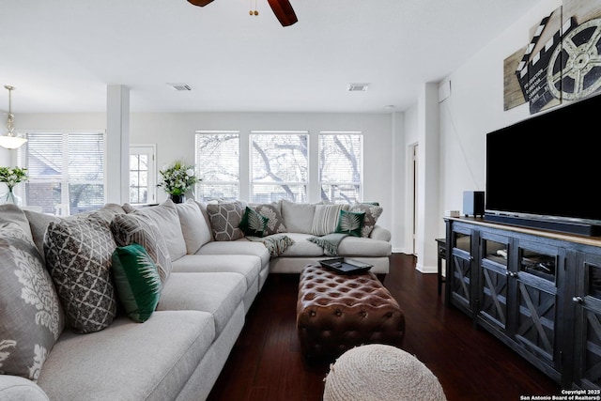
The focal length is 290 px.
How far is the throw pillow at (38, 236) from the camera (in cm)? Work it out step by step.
Endpoints: (43, 213), (43, 257)
Actual size ≈ 18.8 cm
Apparent size = 257 - 213 = 44 px
Depth = focal length * actual size / apparent size = 290 * 18.8 / 44 = 123.9 cm
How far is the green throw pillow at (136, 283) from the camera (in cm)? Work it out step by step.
Endpoints: (129, 244), (145, 321)
Actual size ≈ 34.6 cm
Apparent size = sqrt((145 - 129)^2 + (321 - 244)^2) = 79 px
Depth = focal length * actual size / apparent size = 290 * 34.6 / 79 = 127.0 cm
